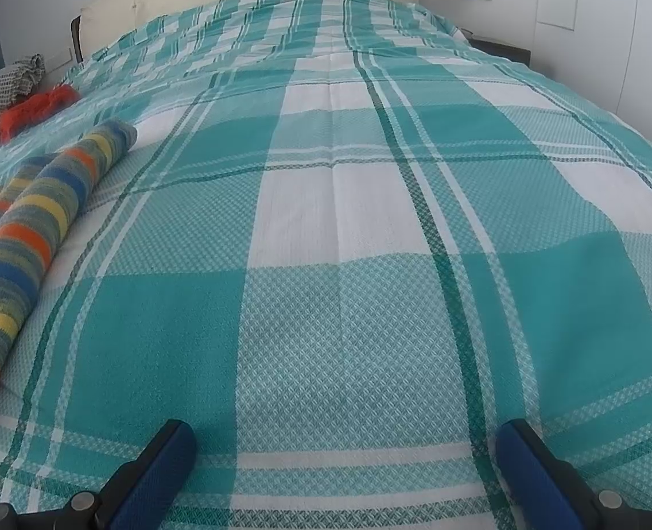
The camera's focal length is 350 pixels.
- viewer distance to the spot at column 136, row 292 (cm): 13.0
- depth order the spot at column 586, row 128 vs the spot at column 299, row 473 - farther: spot at column 586, row 128
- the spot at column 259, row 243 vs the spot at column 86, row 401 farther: spot at column 259, row 243
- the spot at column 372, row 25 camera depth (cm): 98.1
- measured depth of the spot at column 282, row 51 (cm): 70.6
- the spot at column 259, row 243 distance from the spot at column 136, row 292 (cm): 5.5
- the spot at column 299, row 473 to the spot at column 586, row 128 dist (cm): 31.7
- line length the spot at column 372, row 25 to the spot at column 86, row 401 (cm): 125.4
